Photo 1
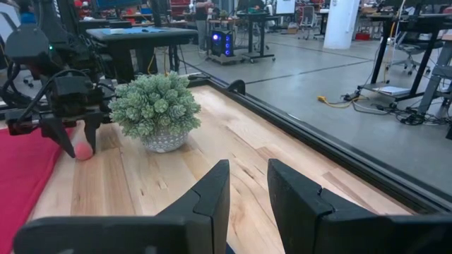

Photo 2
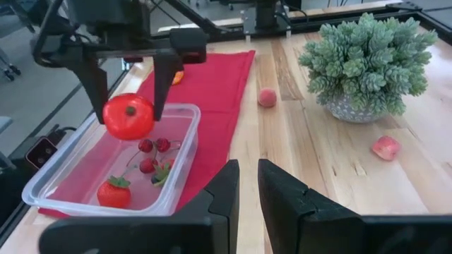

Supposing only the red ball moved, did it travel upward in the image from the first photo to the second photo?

yes

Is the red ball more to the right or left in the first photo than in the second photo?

left

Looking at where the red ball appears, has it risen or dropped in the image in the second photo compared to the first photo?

risen

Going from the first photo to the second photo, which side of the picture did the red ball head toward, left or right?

right

